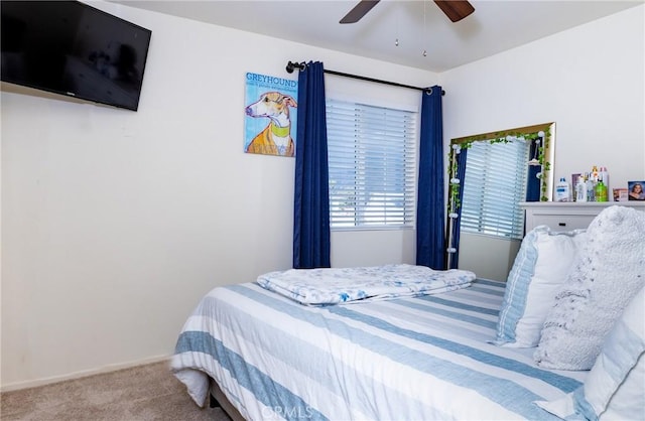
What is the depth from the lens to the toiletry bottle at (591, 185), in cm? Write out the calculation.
Edges: (590, 172), (590, 201)
Physical size across the line of sight ≈ 19.7 cm
Size in the image = 201 − 172 = 29 px
Focal length ≈ 430 px
Distance = focal length × physical size ÷ size in the image = 430 × 19.7 ÷ 29 = 292.1 cm
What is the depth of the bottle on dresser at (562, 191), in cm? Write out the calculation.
Edges: (562, 177), (562, 202)
Physical size across the line of sight ≈ 17.6 cm
Size in the image = 202 − 177 = 25 px
Distance = focal length × physical size ÷ size in the image = 430 × 17.6 ÷ 25 = 302.7 cm
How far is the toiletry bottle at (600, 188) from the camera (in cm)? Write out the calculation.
Edges: (600, 178), (601, 202)
Physical size across the line of sight ≈ 15.8 cm
Size in the image = √((601 − 600)² + (202 − 178)²) = 24 px
Distance = focal length × physical size ÷ size in the image = 430 × 15.8 ÷ 24 = 283.1 cm
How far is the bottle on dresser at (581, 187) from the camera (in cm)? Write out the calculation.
Edges: (581, 175), (581, 202)
Physical size across the line of sight ≈ 18.4 cm
Size in the image = 202 − 175 = 27 px
Distance = focal length × physical size ÷ size in the image = 430 × 18.4 ÷ 27 = 293.0 cm
